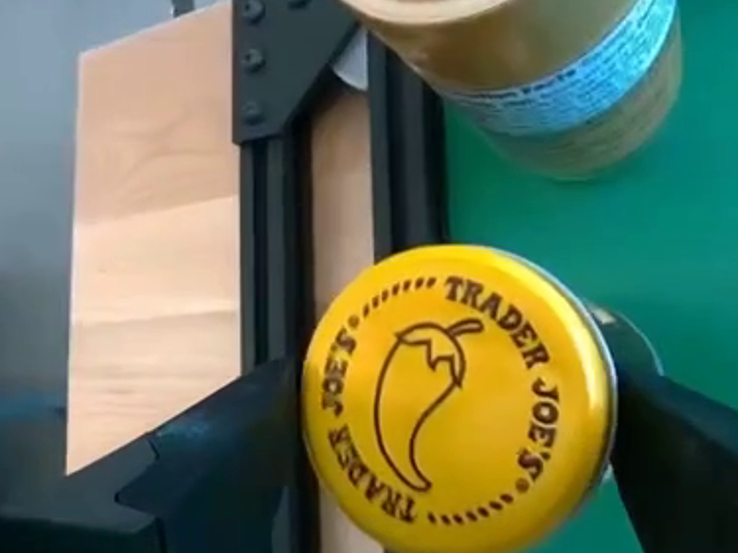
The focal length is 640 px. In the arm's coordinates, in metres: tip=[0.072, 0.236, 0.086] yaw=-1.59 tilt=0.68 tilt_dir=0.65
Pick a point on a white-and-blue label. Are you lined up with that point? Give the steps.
White-and-blue label: pixel (579, 85)
Spot straight below the gripper: (430, 391)
Error right in the picture ≈ 0.024 m
Error up in the picture ≈ 0.061 m
Picture right, in the arm's axes = (cos(yaw), sin(yaw)) = (cos(-1.59), sin(-1.59)) = (-0.019, -1.000)
Picture up, in the arm's axes = (-sin(yaw), cos(yaw)) = (1.000, -0.019)
Move = error right × picture right + error up × picture up = 0.024 × (-0.019, -1.000) + 0.061 × (1.000, -0.019) = (0.061, -0.025) m
Target = tip + move = (0.072, 0.236) + (0.061, -0.025) = (0.133, 0.211) m
Distance to move = √(0.061² + (-0.025)²) = 0.066 m
Lined up (within 0.02 m)? 0.066 ≥ 0.02, so no
